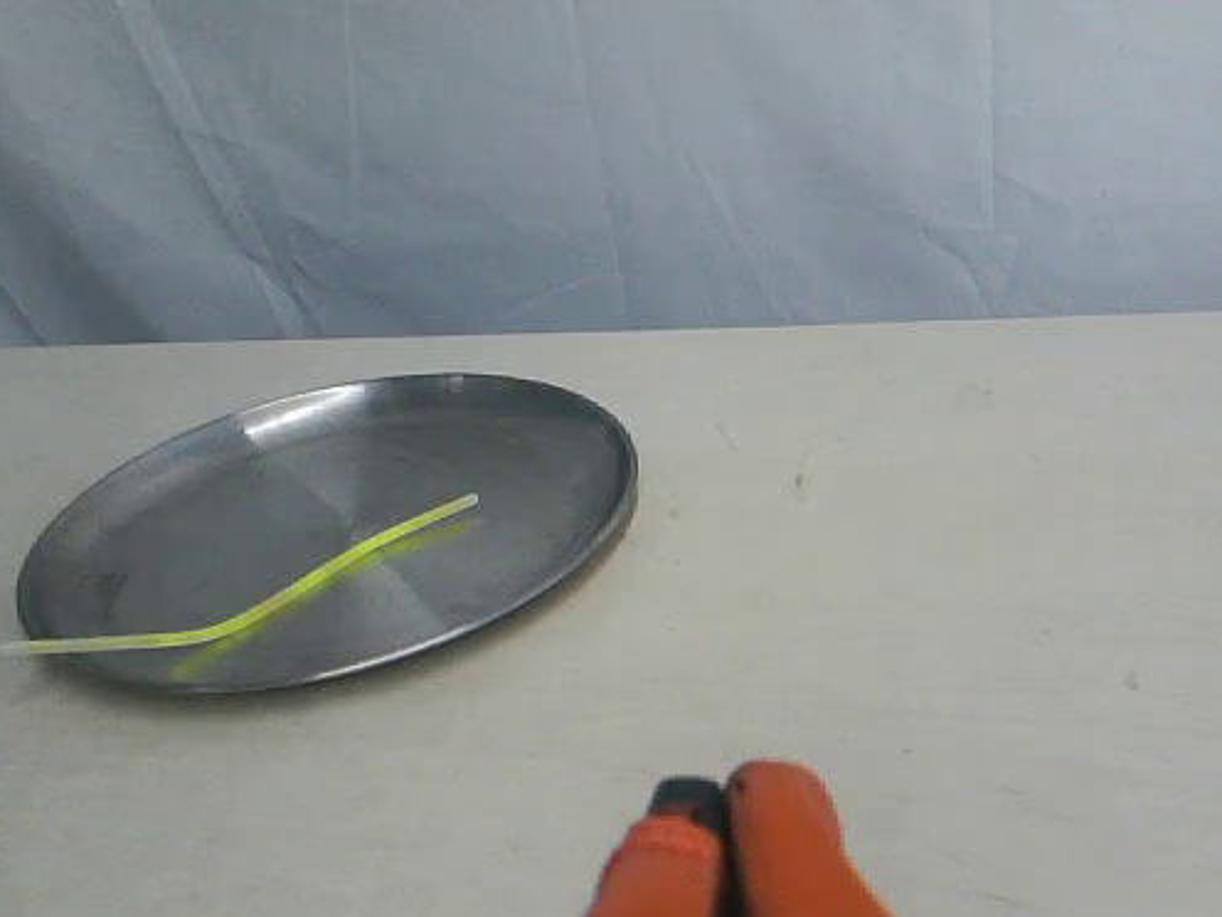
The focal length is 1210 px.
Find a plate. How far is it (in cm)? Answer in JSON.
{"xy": [461, 444], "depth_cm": 60.8}
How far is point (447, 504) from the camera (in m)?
0.559
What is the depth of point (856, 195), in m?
0.781
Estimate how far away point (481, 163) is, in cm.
82.4
